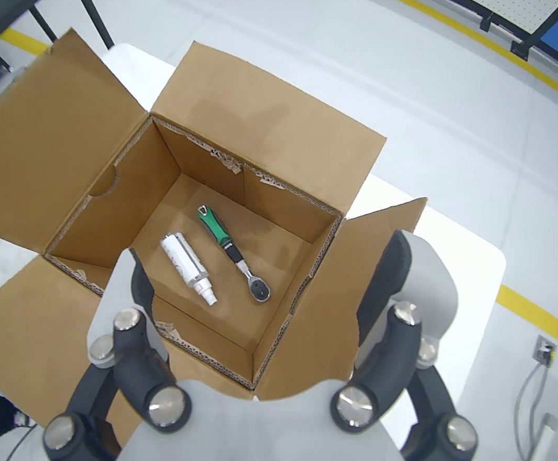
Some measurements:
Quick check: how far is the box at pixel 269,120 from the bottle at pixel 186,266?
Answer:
roughly 26.2 cm
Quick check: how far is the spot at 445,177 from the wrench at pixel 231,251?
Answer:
roughly 132.9 cm
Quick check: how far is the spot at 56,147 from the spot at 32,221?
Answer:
roughly 8.6 cm
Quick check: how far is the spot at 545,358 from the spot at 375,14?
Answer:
roughly 212.3 cm
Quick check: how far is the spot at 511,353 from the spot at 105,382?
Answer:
roughly 152.5 cm
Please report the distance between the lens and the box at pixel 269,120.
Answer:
That's 33.1 cm.
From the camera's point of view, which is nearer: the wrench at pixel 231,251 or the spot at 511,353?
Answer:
The wrench at pixel 231,251 is closer.
